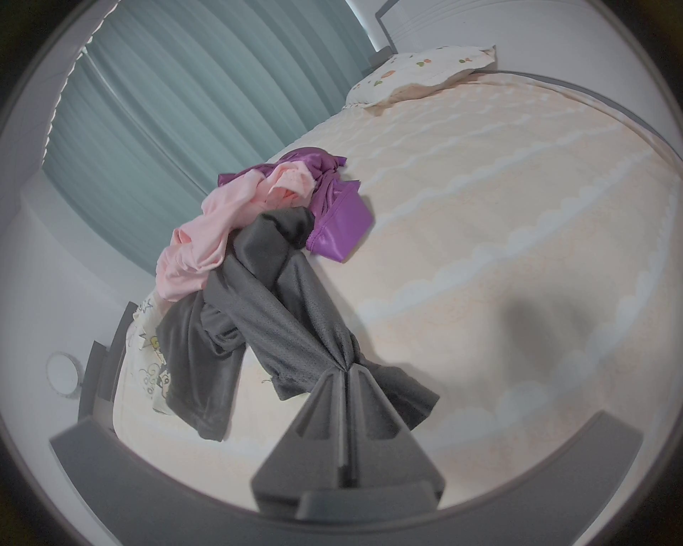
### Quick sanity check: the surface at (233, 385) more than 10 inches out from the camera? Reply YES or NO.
NO.

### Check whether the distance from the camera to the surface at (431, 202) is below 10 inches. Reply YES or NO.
YES.

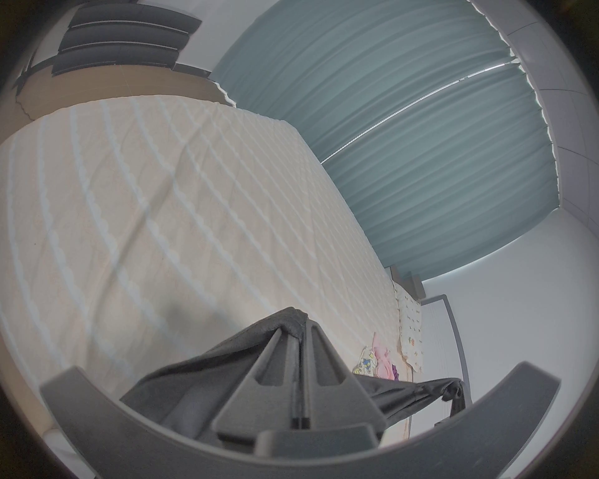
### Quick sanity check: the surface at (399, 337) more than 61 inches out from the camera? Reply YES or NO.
NO.

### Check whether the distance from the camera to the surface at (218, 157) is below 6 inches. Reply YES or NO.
NO.

